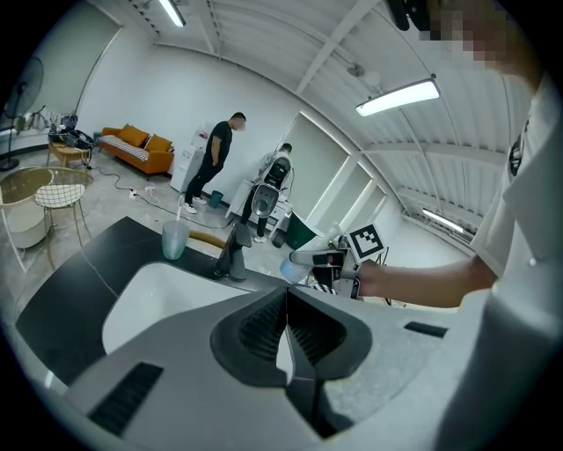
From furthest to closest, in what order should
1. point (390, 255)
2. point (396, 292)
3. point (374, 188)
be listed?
point (390, 255)
point (374, 188)
point (396, 292)

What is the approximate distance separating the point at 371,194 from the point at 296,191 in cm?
245.2

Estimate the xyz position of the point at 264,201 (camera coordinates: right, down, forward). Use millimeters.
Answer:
(-309, -348, 2065)

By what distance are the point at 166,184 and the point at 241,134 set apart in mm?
1833

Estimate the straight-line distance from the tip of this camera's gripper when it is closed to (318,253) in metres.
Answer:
0.146

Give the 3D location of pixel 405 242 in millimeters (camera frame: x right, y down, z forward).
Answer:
(4329, 692, 3700)

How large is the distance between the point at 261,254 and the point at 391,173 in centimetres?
406.3

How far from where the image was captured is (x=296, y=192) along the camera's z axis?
3214 mm

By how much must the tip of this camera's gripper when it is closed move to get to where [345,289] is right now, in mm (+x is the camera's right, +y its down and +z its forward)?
(107, 71, 110)

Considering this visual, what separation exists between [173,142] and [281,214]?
2.847 metres

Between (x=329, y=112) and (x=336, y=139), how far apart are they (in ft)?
2.334

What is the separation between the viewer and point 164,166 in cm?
207.0

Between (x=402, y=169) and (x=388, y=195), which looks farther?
(x=388, y=195)

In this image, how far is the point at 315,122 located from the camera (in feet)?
8.446

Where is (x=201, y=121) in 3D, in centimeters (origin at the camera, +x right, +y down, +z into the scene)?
(-171.7, -211.9, 207.7)

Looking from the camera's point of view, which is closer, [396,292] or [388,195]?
[396,292]

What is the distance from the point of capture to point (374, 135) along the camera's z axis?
2210 millimetres

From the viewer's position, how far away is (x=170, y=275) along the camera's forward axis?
299 millimetres

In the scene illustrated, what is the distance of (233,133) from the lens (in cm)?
234.7

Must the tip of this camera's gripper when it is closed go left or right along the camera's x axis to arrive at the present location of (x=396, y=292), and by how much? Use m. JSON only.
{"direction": "right", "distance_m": 0.209}

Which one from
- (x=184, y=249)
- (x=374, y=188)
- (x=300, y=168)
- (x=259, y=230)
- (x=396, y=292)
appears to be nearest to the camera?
(x=396, y=292)

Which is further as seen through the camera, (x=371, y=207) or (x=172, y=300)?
(x=371, y=207)

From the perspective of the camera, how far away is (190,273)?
34.3cm

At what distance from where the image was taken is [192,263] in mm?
370

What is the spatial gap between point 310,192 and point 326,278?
3.201 meters

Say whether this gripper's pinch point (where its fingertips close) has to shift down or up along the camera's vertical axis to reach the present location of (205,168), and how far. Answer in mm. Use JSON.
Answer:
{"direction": "up", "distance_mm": 909}

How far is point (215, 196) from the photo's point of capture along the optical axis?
240.1cm
